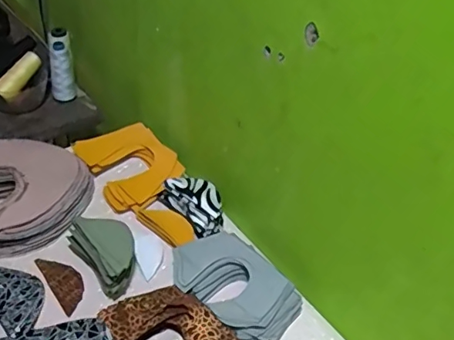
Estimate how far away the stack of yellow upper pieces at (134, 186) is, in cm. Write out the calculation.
Edges: (100, 135), (147, 205)
Real size: about 14.2 cm
Size in the image = sqrt((147 - 100)^2 + (205 - 135)^2) = 84 px
Focal length: about 530 px
Distance = focal length * real size / size in the image = 530 * 14.2 / 84 = 89.6 cm
